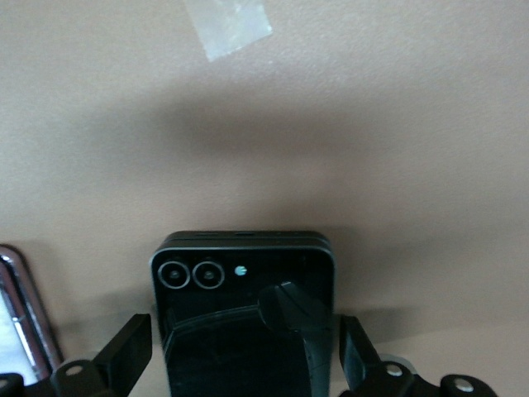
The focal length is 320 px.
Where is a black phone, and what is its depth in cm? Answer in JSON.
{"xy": [245, 297], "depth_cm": 12.3}
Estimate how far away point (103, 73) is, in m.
0.113
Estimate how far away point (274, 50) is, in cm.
11.0
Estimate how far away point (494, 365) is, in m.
0.154
